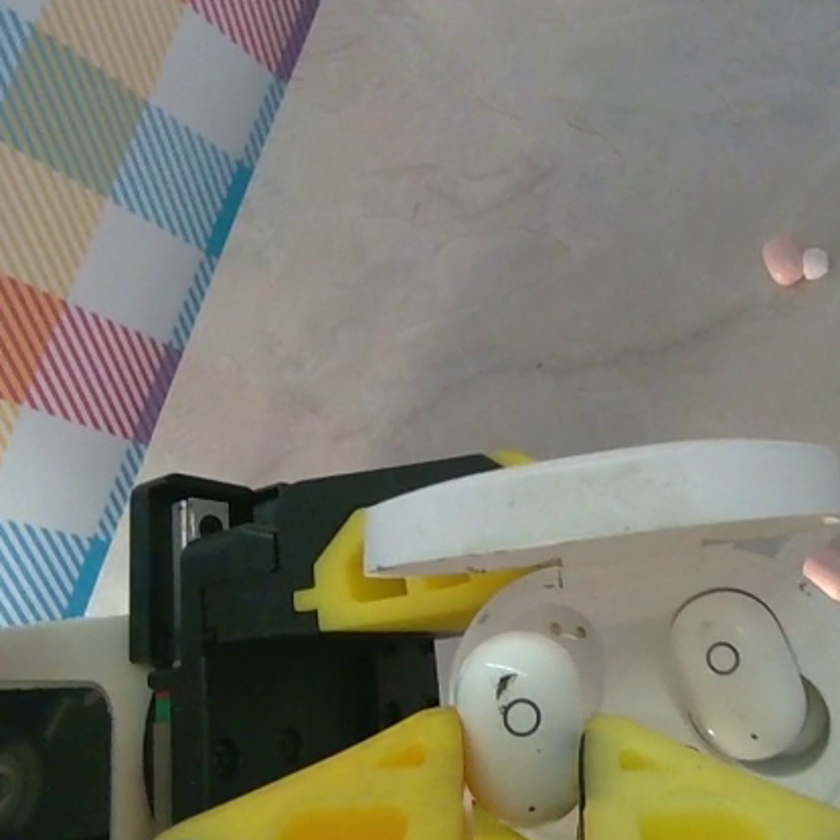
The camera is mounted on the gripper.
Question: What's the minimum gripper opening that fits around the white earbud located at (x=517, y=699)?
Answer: 1.3 centimetres

